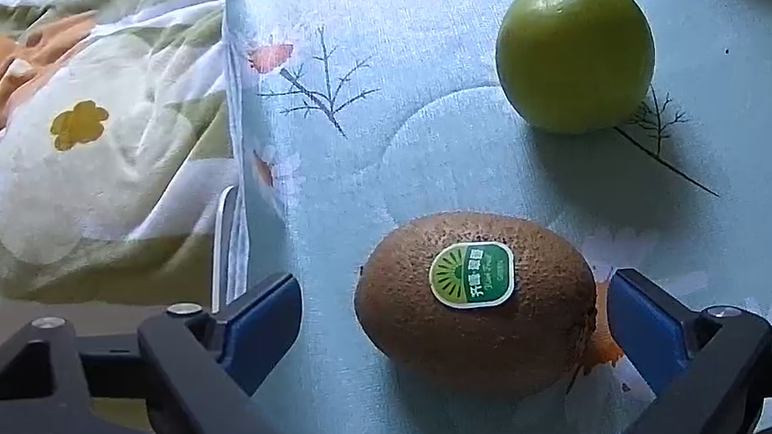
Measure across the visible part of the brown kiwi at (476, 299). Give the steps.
Actual size ≈ 4.6 cm
Edges: (461, 390), (491, 215)
Apparent size = √((491 − 461)² + (390 − 215)²) = 178 px
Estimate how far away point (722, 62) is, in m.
0.22
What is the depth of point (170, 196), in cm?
51.0
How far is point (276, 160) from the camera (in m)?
0.23
